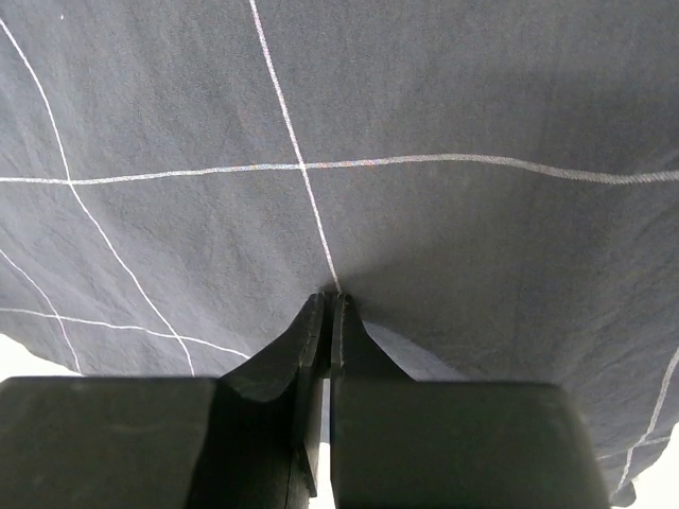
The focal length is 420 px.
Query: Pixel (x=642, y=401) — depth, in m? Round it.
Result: About 0.11 m
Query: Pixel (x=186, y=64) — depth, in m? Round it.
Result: About 0.11 m
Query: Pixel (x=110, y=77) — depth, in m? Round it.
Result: About 0.13 m
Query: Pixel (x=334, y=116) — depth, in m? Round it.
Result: About 0.11 m
